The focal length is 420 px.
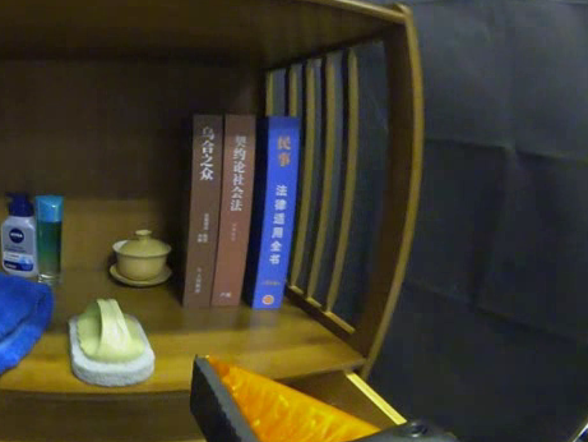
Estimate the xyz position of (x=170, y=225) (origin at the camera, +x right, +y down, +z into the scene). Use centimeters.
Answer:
(-19.2, 0.8, 63.2)

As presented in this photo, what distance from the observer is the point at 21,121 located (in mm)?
490

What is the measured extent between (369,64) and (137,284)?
86.2 cm

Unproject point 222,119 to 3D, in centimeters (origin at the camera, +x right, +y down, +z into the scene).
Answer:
(-7.9, -13.6, 47.6)

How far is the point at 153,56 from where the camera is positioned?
0.526 metres

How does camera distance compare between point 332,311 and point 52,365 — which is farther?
point 332,311

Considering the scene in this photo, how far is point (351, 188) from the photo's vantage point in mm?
479

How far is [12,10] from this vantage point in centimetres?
26.2

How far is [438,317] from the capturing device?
0.944m

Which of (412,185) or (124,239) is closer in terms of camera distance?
(412,185)

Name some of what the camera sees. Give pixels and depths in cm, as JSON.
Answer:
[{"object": "lidded cup", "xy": [142, 257], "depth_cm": 52.5}, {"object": "green sponge", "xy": [111, 342], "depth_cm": 31.6}, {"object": "cabinet", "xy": [100, 14], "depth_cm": 31.6}, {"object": "countertop", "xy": [240, 340], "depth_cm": 44.2}]

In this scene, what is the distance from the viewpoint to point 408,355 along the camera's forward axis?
0.990 m

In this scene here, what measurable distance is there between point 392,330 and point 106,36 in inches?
37.74

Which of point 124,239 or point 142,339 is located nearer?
point 142,339

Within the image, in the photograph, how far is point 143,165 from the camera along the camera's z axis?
0.593m

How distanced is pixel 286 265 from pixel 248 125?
199mm

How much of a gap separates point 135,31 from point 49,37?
104mm

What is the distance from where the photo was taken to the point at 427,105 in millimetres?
943
